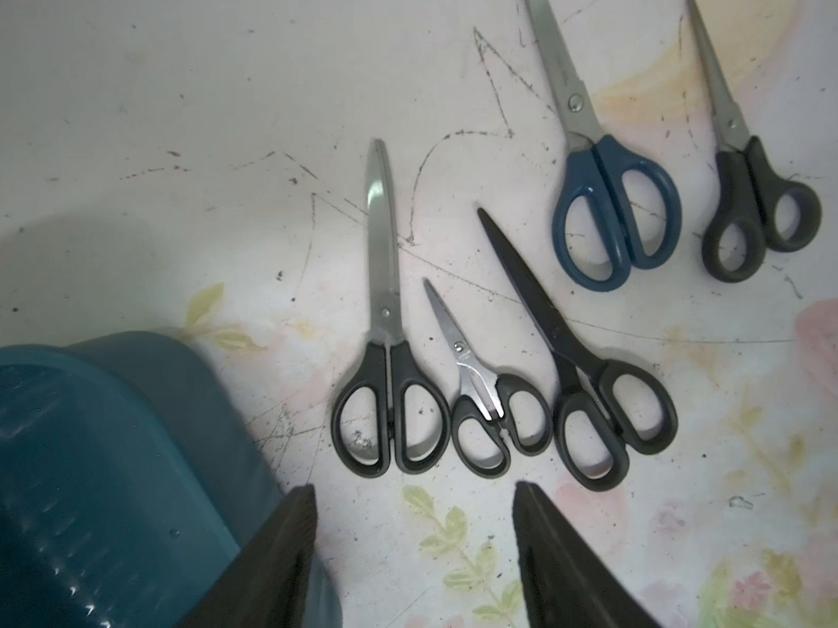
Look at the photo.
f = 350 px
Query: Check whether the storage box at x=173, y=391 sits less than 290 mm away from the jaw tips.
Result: yes
